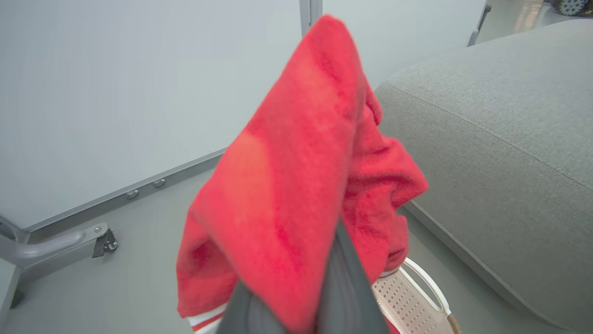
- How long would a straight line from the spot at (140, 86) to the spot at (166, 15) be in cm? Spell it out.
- Eighteen centimetres.
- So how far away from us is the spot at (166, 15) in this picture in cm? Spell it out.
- Fifty-one centimetres.
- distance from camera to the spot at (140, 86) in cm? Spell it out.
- Fifty-six centimetres.
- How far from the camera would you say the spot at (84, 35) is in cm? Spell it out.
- Forty-five centimetres.
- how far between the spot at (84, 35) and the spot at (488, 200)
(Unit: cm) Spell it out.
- Eighty-four centimetres.
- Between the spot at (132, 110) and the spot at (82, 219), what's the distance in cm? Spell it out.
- Forty-one centimetres.
